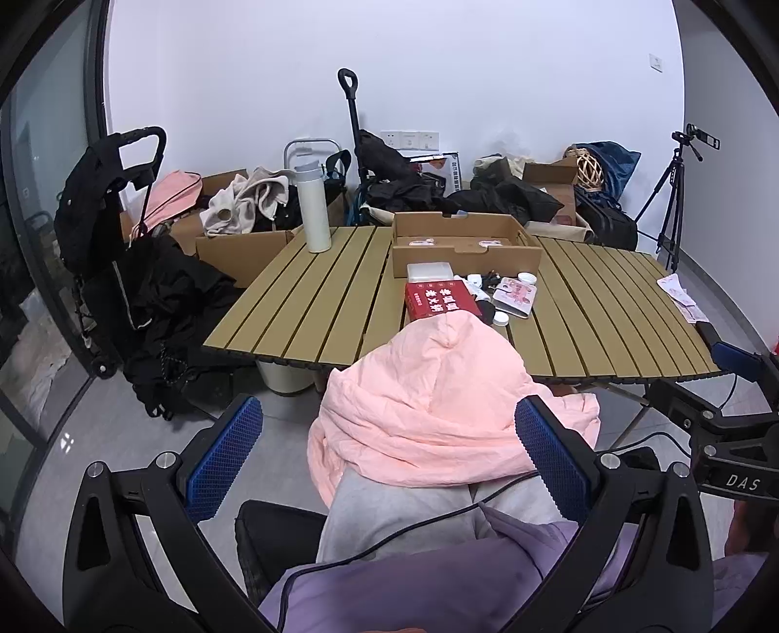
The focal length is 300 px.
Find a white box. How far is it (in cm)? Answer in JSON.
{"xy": [430, 271], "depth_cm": 53.7}
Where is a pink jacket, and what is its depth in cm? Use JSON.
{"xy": [437, 404], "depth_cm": 28.6}
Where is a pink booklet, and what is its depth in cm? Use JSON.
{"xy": [514, 294], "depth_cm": 50.4}
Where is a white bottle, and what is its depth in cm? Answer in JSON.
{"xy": [312, 208], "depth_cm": 64.3}
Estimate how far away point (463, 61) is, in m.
0.88
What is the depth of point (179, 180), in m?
1.10
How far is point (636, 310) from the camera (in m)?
0.47
